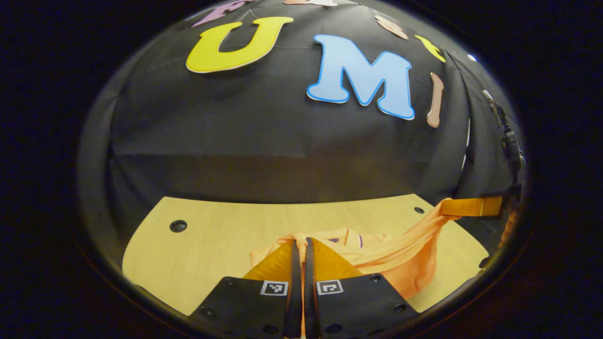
### does the camera sit more than 0.2 meters from the spot at pixel column 374, row 112
Answer yes or no.
yes

### Tell me the distance from the viewpoint to the spot at pixel column 192, row 173.
0.371 meters

### Estimate how far the spot at pixel column 263, row 277 lies from the spot at pixel column 345, row 208 in the physical scene.
0.433 meters

